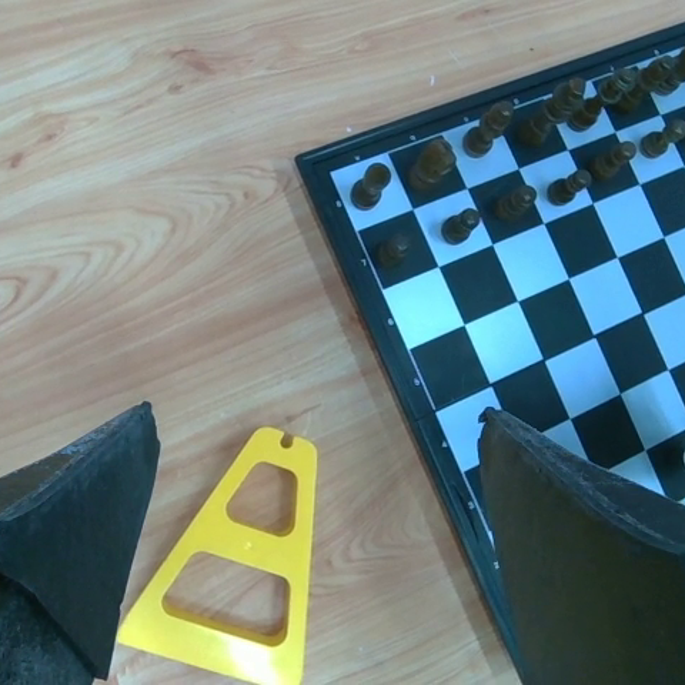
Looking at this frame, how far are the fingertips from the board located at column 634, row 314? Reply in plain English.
That's about 284 mm.
